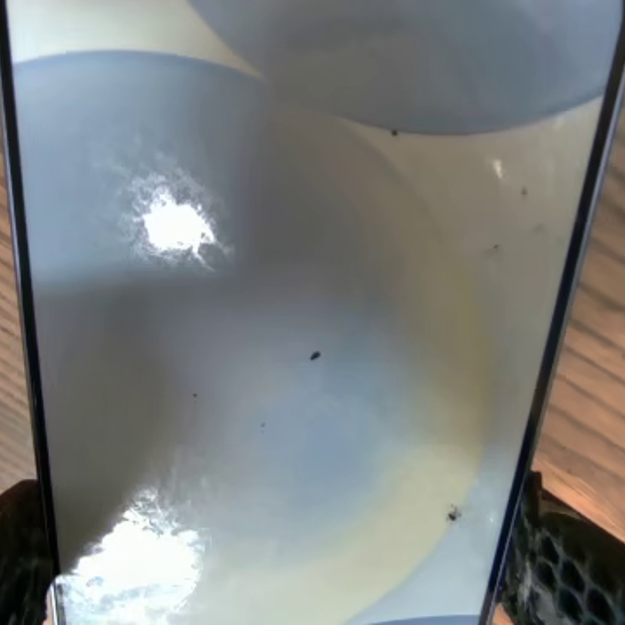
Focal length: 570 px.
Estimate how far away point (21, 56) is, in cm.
7.0
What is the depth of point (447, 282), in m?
0.078
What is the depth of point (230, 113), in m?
0.072
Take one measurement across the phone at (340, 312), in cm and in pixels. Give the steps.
Real size ≈ 7.9 cm
Endpoints: (21, 312), (566, 312)
Size in pixels = 566 − 21 = 545 px
